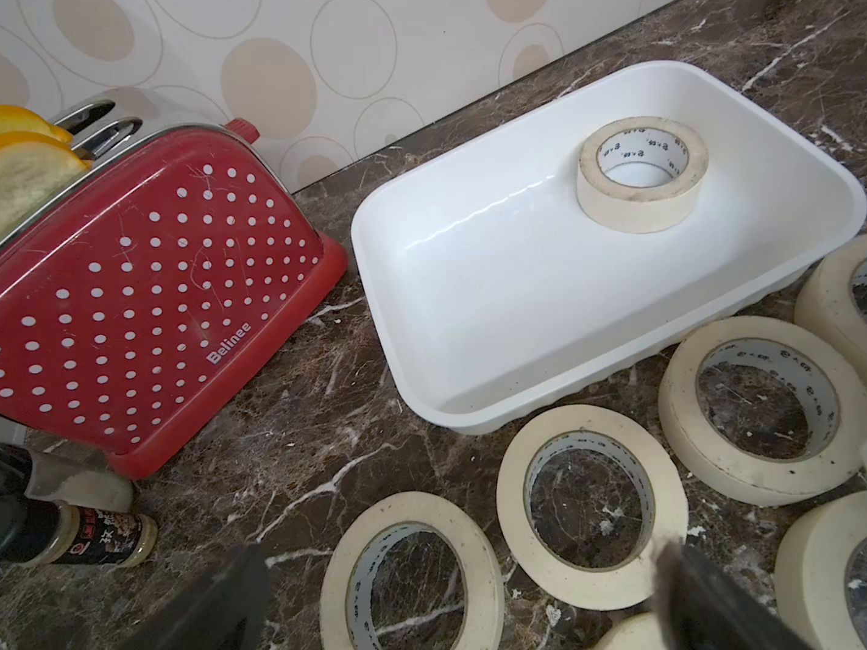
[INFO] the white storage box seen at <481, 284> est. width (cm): 35.2
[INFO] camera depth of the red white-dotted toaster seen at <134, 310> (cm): 29.9
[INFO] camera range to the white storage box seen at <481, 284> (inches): 15.7
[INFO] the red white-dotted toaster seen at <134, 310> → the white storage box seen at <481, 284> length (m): 0.277
